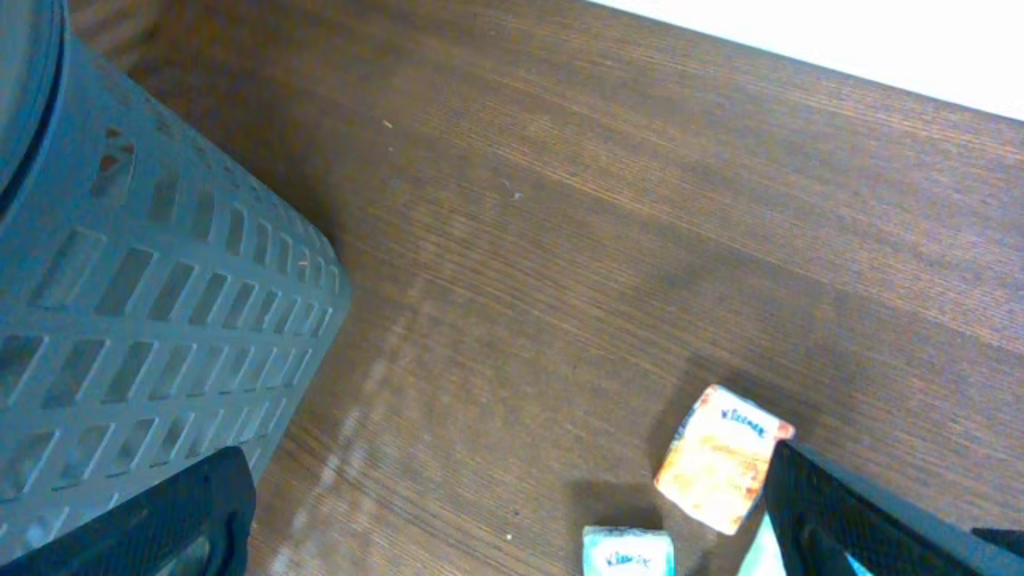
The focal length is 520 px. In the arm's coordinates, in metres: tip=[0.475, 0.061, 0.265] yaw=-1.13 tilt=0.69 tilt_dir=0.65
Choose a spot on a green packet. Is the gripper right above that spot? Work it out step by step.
Green packet: at (624, 551)
Going straight down, the gripper lands at: (576, 421)
Gap right in the image ≈ 0.029 m
Gap up in the image ≈ -0.076 m
Image right, in the arm's axes = (cos(yaw), sin(yaw)) = (cos(-1.13), sin(-1.13)) = (0.427, -0.904)
Image up, in the arm's axes = (-sin(yaw), cos(yaw)) = (0.904, 0.427)
Move = gap right × image right + gap up × image up = 0.029 × (0.427, -0.904) + (-0.076) × (0.904, 0.427) = (-0.056, -0.059) m
Target = tip + move = (0.475, 0.061) + (-0.056, -0.059) = (0.419, 0.002) m
Distance to move = √((-0.056)² + (-0.059)²) = 0.081 m
Lined up (within 0.02 m)? 0.081 ≥ 0.02, so no
